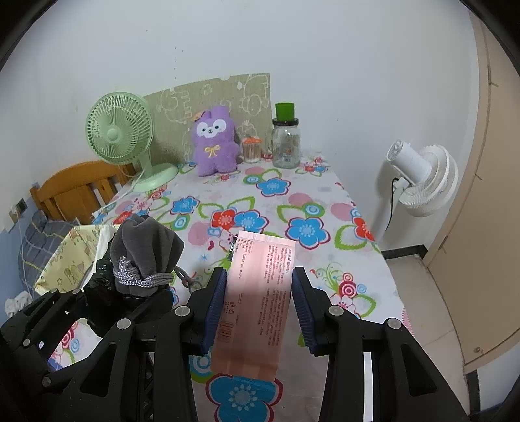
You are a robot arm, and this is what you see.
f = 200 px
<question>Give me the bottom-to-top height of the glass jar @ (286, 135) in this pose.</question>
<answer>The glass jar @ (286, 135) stands 0.126 meters high.</answer>
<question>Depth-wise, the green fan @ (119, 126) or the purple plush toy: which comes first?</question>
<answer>From the camera's viewpoint, the closer of the green fan @ (119, 126) and the purple plush toy is the green fan.</answer>
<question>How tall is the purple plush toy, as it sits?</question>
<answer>As it sits, the purple plush toy is 0.166 meters tall.</answer>
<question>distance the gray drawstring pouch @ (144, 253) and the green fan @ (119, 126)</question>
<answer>The 3D distance between the gray drawstring pouch @ (144, 253) and the green fan @ (119, 126) comes to 0.474 meters.</answer>
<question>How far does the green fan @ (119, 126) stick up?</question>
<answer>As it sits, the green fan @ (119, 126) is 0.302 meters tall.</answer>
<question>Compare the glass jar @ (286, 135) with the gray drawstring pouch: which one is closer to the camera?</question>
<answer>Of the gray drawstring pouch and the glass jar @ (286, 135), the one nearer the lens is the gray drawstring pouch.</answer>
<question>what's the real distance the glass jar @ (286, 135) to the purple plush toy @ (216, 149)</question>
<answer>Measured point to point, the glass jar @ (286, 135) and the purple plush toy @ (216, 149) are 0.200 meters apart.</answer>
